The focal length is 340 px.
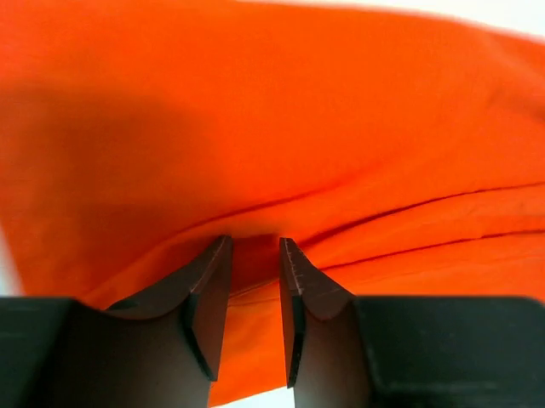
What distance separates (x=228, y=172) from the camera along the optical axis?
14.2cm

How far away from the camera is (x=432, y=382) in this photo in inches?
1.13

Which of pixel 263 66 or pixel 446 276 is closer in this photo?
pixel 263 66

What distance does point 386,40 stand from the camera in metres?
0.143

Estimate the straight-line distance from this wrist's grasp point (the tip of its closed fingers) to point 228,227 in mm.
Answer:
14

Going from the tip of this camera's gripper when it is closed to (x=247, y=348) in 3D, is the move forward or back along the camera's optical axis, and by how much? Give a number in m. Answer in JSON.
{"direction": "forward", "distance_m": 0.035}

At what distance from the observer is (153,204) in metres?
0.136

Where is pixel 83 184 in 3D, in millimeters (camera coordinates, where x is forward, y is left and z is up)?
(125, 69, 8)

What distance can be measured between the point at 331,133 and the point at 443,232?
0.322 ft

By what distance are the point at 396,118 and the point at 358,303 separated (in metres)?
0.147

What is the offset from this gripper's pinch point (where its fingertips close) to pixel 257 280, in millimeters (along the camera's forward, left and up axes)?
(20, -1, -21)

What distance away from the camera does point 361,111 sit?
0.154 m

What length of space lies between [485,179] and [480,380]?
200 millimetres

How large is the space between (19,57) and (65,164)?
3.6cm

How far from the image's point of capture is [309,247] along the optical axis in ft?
0.564

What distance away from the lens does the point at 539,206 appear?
0.209m

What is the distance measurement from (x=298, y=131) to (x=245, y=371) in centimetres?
13.6

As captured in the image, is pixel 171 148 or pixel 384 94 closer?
pixel 171 148

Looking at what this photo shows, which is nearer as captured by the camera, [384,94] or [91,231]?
[91,231]

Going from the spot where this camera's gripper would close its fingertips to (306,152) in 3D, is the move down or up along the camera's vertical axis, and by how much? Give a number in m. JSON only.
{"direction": "up", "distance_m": 0.042}

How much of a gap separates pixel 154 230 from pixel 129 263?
0.77 inches

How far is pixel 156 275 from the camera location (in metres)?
0.150

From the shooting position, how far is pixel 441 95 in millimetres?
164

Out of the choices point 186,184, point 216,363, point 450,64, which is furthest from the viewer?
point 450,64

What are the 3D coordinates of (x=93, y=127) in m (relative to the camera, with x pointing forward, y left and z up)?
(0.118, 0.062, 0.028)

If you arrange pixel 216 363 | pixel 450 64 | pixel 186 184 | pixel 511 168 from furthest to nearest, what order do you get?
pixel 511 168
pixel 450 64
pixel 186 184
pixel 216 363

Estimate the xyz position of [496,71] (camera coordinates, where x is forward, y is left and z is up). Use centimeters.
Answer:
(16.7, -11.7, 6.9)
